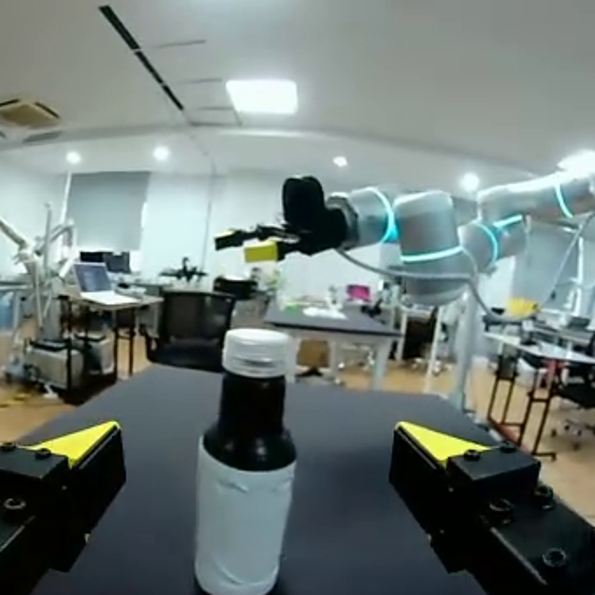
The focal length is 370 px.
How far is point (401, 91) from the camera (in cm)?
243.9
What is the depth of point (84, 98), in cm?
291.4
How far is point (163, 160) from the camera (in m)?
4.540
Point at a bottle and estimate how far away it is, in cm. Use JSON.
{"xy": [247, 450], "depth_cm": 19.5}
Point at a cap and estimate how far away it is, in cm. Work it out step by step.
Pixel: (256, 352)
Edges: (223, 353), (289, 353)
Size in the image = 289 - 223 = 66 px
Physical size ≈ 3.7 cm
Distance from the camera = focal length × physical size / size in the image = 370 × 3.7 / 66 = 20.7 cm
